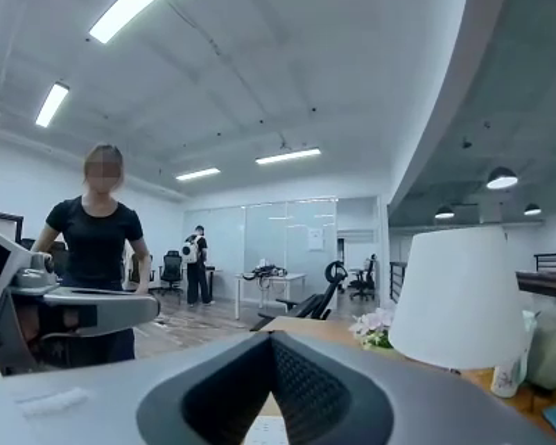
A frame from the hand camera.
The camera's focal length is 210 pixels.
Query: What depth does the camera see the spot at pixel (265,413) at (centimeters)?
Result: approx. 32.1 centimeters
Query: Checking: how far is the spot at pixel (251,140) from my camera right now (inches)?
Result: approx. 177.8 inches
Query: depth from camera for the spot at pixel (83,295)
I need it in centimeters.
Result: approx. 12.2 centimeters
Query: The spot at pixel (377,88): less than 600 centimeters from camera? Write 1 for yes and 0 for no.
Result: 1
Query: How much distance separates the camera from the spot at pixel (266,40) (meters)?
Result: approx. 2.226 meters
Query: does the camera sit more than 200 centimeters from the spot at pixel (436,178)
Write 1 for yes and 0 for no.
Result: 1
